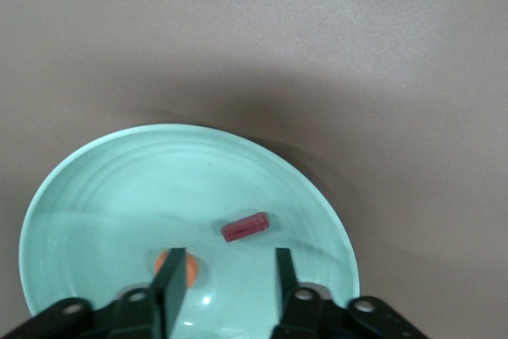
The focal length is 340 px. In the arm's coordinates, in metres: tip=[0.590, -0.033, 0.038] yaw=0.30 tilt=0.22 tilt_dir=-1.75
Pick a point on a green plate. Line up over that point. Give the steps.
Green plate: at (99, 204)
Spot straight below the gripper: (239, 226)
Error right in the image ≈ -0.086 m
Error up in the image ≈ 0.011 m
Image right, in the arm's axes = (cos(yaw), sin(yaw)) = (cos(0.30), sin(0.30)) = (0.955, 0.296)
Image up, in the arm's axes = (-sin(yaw), cos(yaw)) = (-0.296, 0.955)
Move = error right × image right + error up × image up = -0.086 × (0.955, 0.296) + 0.011 × (-0.296, 0.955) = (-0.085, -0.015) m
Target = tip + move = (0.590, -0.033) + (-0.085, -0.015) = (0.505, -0.048) m
Length of the move = √((-0.085)² + (-0.015)²) = 0.086 m
Lined up before the move (within 0.02 m)? 0.086 ≥ 0.02, so no
